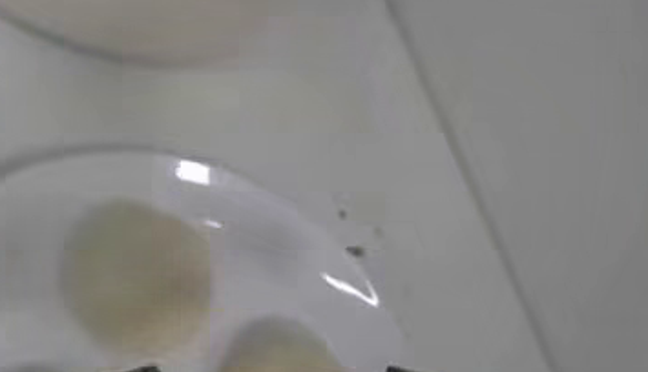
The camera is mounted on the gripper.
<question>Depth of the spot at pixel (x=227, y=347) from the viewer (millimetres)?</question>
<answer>330 millimetres</answer>
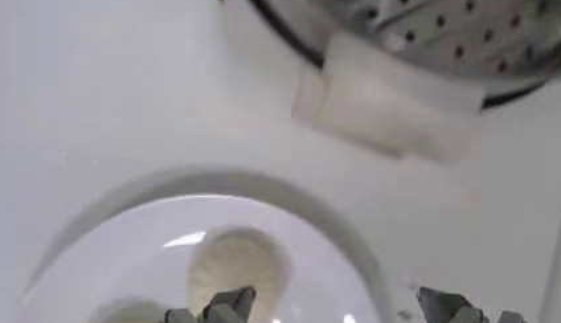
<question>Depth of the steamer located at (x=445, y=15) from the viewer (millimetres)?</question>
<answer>279 millimetres</answer>
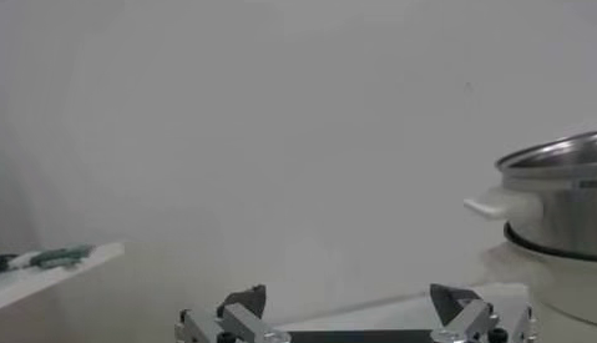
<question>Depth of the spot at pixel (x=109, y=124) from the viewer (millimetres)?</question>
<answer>731 millimetres</answer>
